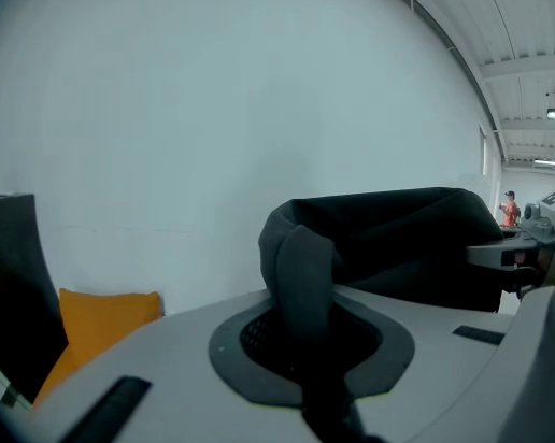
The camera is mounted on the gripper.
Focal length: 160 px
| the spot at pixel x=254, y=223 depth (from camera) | 48 centimeters |
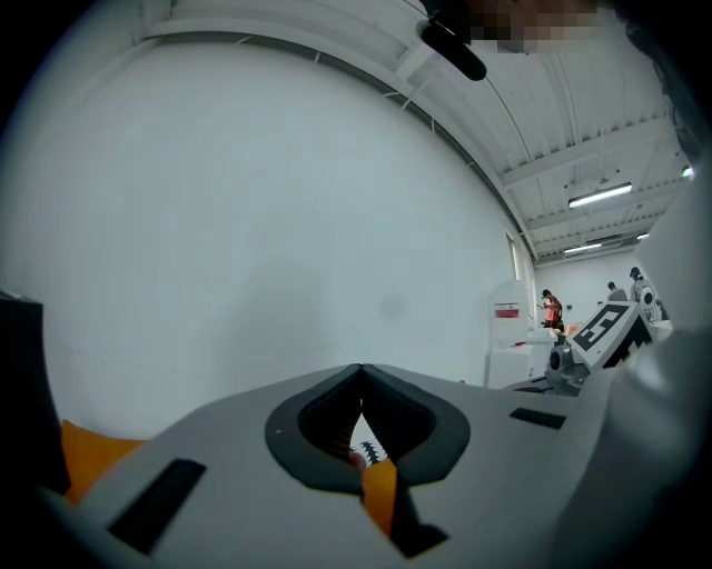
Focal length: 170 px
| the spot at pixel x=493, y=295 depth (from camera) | 104 centimeters |
